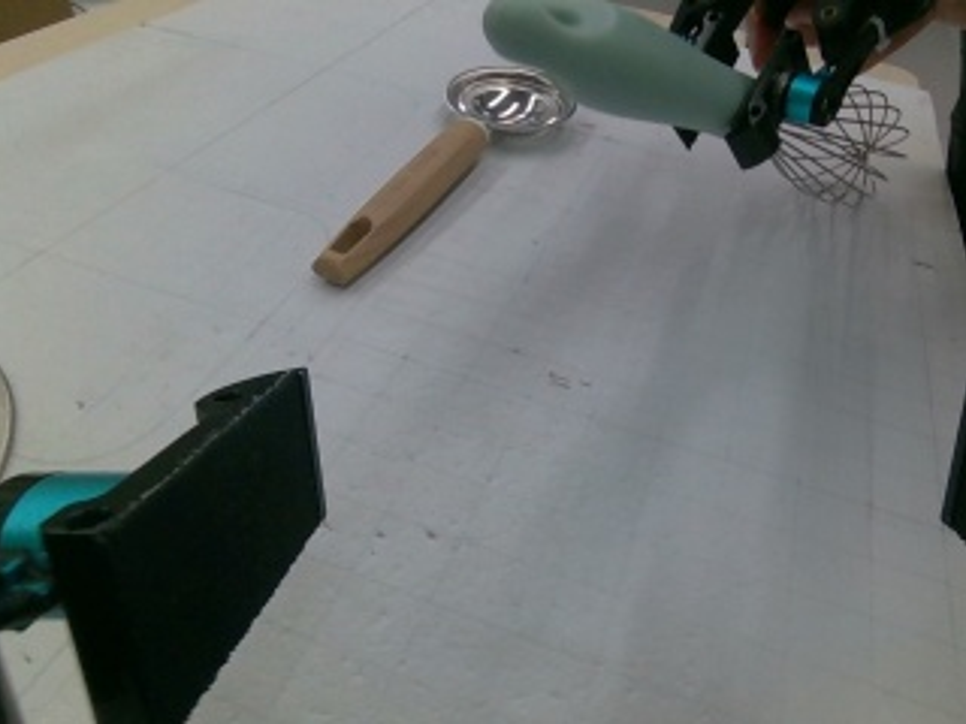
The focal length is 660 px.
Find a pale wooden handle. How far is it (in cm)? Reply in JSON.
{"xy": [399, 203], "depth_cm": 27.9}
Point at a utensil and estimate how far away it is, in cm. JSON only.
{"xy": [508, 101], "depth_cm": 36.6}
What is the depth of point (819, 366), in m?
0.259
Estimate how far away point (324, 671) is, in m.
0.161
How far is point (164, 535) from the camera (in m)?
0.064
